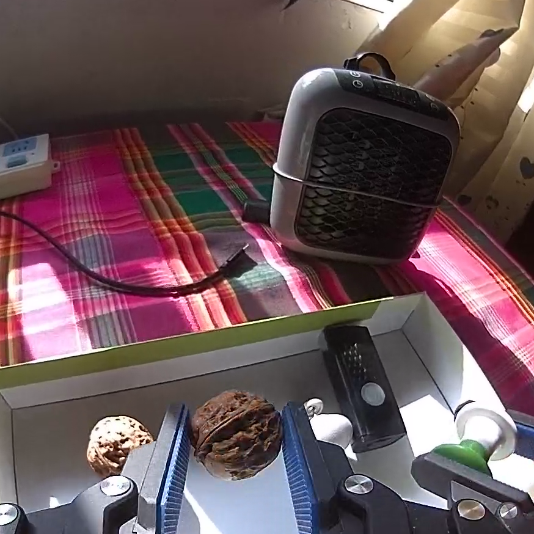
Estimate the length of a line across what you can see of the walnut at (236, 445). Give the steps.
True size ≈ 2.8 cm
Endpoints: (236, 390), (236, 479)
Size in the image = 479 − 390 = 89 px
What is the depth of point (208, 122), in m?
0.424
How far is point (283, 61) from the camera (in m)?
0.437
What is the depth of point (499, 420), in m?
0.128
